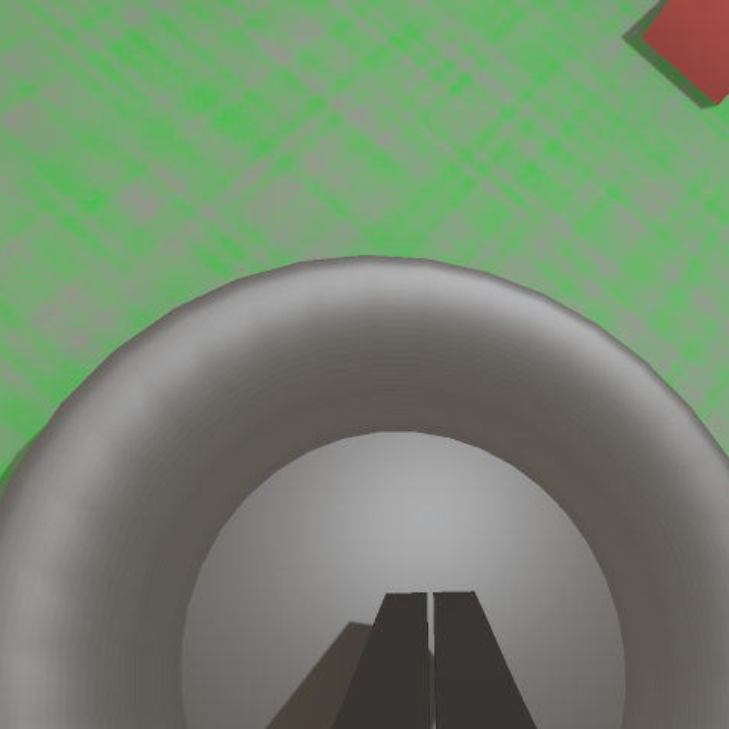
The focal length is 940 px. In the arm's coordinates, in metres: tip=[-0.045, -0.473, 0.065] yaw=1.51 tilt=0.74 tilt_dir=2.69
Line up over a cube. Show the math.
Cube: at (720, 38)
Where the gripper would land if lowered vertically: (416, 632)
Offset right in the picture ≈ 0.085 m
Offset up in the picture ≈ 0.153 m
Picture right, in the arm's axes = (cos(yaw), sin(yaw)) = (cos(1.51), sin(1.51)) = (0.061, 0.998)
Picture up, in the arm's axes = (-sin(yaw), cos(yaw)) = (-0.998, 0.061)
Move = offset right × picture right + offset up × picture up = 0.085 × (0.061, 0.998) + 0.153 × (-0.998, 0.061) = (-0.148, 0.094) m
Target = tip + move = (-0.045, -0.473) + (-0.148, 0.094) = (-0.193, -0.379) m
Distance to move = √((-0.148)² + 0.094²) = 0.175 m
Lined up already (within 0.02 m)? 0.175 ≥ 0.02, so no
